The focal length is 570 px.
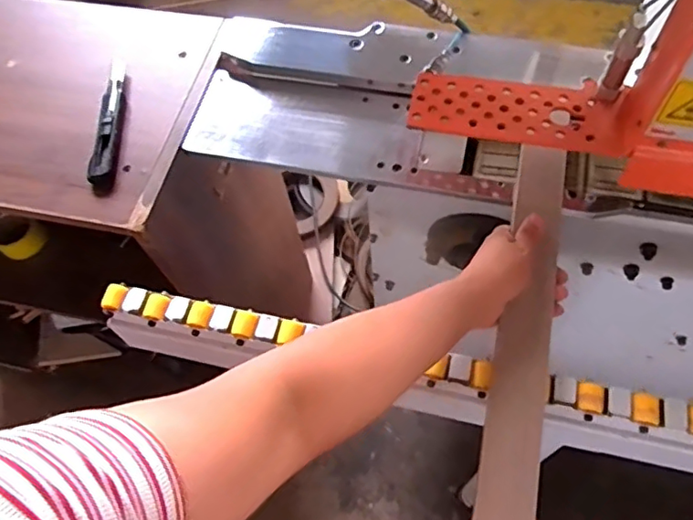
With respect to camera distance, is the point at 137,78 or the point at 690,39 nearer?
the point at 690,39

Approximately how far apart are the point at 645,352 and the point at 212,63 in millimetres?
893

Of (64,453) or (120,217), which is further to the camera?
(120,217)

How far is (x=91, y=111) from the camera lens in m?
0.73

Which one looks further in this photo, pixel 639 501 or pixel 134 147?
pixel 639 501

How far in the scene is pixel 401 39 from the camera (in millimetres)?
737

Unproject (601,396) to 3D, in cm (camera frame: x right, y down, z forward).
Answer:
(24.2, 12.9, 53.8)

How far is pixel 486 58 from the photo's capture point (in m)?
0.69

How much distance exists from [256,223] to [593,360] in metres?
0.69

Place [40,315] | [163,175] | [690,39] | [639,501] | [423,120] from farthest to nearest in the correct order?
[40,315] → [639,501] → [163,175] → [423,120] → [690,39]

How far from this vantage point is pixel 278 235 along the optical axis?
112.6 cm

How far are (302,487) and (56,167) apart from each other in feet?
3.23

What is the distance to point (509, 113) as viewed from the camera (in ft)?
1.98

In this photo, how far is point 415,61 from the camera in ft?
2.48

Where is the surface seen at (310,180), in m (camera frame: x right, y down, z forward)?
(-0.105, -0.238, 1.698)

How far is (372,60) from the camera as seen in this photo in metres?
0.74

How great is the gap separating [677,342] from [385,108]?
1.958 ft

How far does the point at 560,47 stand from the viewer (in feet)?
2.26

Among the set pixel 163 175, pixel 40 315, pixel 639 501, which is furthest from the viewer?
pixel 40 315

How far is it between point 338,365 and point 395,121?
37.9cm

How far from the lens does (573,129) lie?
1.917 feet

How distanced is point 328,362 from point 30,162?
1.736 ft

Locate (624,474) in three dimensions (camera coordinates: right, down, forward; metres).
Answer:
(0.635, 0.490, 1.296)
